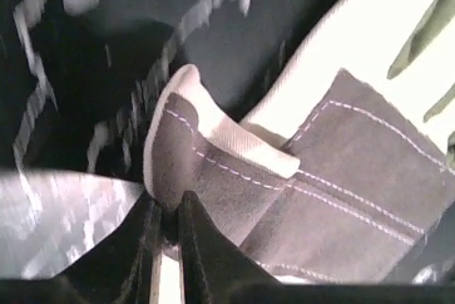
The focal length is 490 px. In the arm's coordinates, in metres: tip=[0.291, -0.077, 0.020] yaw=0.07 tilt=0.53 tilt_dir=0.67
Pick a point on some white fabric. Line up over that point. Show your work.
White fabric: pixel (361, 35)
Spot straight below the gripper: (155, 179)
Gap right in the image ≈ 0.063 m
Gap up in the image ≈ 0.042 m
Image right, in the arm's axes = (cos(yaw), sin(yaw)) = (cos(0.07), sin(0.07)) = (0.998, 0.070)
Image up, in the arm's axes = (-sin(yaw), cos(yaw)) = (-0.070, 0.998)
Move = gap right × image right + gap up × image up = 0.063 × (0.998, 0.070) + 0.042 × (-0.070, 0.998) = (0.060, 0.046) m
New position = tip + move = (0.291, -0.077) + (0.060, 0.046) = (0.351, -0.031) m
Distance to move = √(0.060² + 0.046²) = 0.076 m
Already lined up (within 0.02 m)? 0.076 ≥ 0.02, so no
